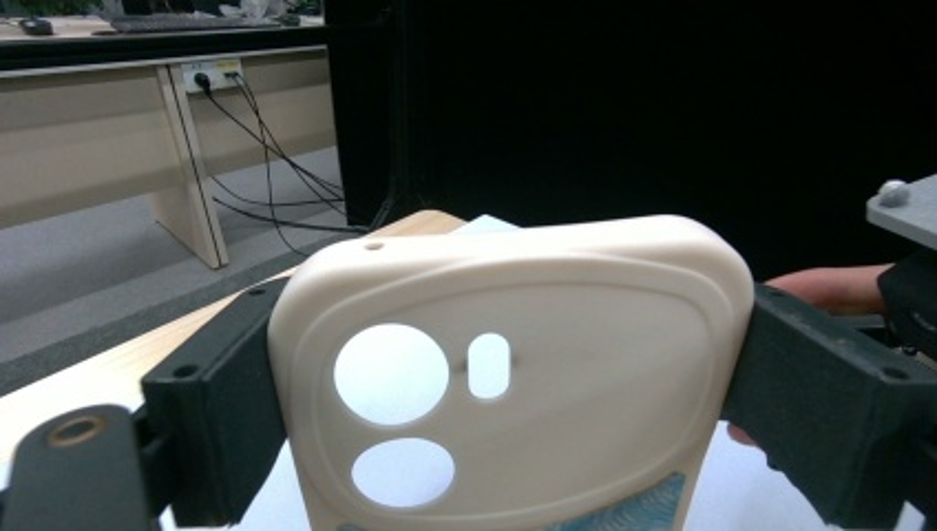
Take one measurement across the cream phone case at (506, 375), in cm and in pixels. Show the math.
Actual size: about 8.1 cm
Opposite edges: (277, 380), (730, 371)
Size in pixels = sqrt((730 - 277)^2 + (380 - 371)^2) = 453 px
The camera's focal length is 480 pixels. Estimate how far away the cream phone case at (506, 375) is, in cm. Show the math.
Depth = focal length * actual size / size in pixels = 480 * 8.1 / 453 = 8.6 cm
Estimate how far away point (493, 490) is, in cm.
9.2
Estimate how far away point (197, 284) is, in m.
1.60
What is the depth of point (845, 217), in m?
0.78
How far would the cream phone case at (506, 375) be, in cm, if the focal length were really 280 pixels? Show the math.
Depth = focal length * actual size / size in pixels = 280 * 8.1 / 453 = 5.0 cm
